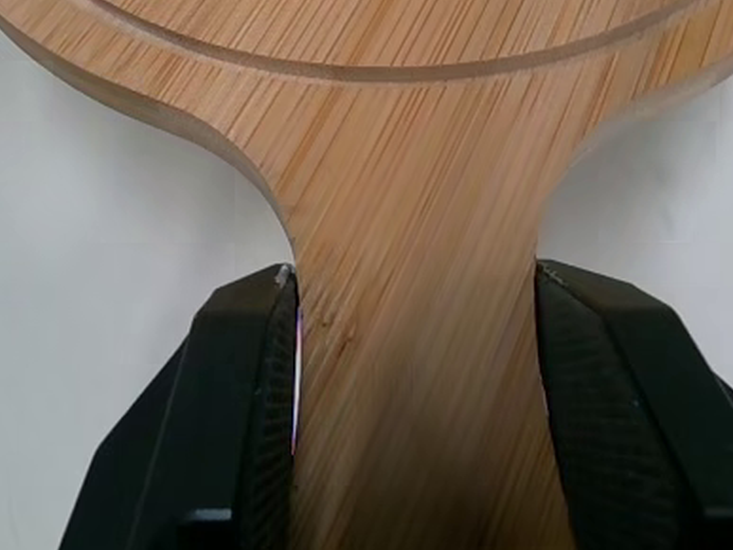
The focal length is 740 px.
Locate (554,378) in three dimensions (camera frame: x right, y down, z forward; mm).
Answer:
(21, 11, 85)

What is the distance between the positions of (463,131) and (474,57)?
0.040ft

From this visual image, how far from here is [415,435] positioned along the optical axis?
0.089 meters

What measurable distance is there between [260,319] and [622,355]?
1.36 inches

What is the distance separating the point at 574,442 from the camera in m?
0.080

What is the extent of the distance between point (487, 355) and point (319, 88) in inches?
1.73

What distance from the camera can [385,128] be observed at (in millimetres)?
101

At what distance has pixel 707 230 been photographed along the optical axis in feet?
0.549

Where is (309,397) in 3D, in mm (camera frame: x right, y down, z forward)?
(-7, 14, 89)

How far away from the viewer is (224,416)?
2.54 inches

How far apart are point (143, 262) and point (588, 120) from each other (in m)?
0.108

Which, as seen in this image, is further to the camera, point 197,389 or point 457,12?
point 457,12

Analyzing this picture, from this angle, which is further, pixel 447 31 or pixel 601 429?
pixel 447 31

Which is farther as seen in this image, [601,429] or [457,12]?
[457,12]

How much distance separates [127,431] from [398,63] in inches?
2.48

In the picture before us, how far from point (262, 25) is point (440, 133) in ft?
0.106

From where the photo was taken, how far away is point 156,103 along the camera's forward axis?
0.109 metres

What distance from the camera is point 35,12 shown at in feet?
0.371

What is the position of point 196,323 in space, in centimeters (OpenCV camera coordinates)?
(-1.8, 0.5, 7.8)

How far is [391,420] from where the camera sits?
0.089 metres

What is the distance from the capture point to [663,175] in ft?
0.561
